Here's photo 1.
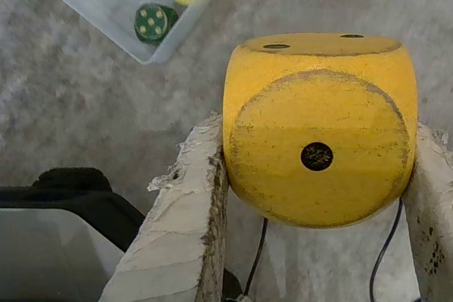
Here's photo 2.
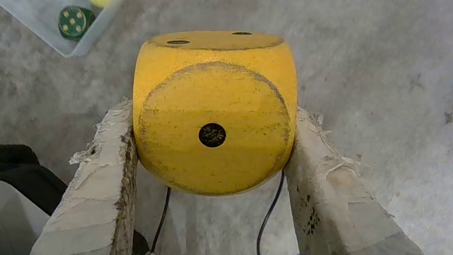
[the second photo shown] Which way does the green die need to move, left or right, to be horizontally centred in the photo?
right

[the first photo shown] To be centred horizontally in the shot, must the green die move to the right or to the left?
right

